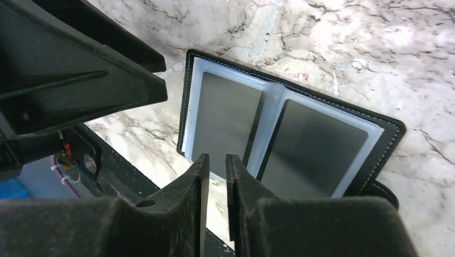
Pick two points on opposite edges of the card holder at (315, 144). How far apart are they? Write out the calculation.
Physical size ≈ 15.6 cm
Edge pixels: (182, 105), (379, 170)
Apparent size = √((379 - 182)² + (170 - 105)²) = 207 px
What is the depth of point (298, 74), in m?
0.155
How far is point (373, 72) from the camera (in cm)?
13.3
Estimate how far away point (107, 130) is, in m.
0.307
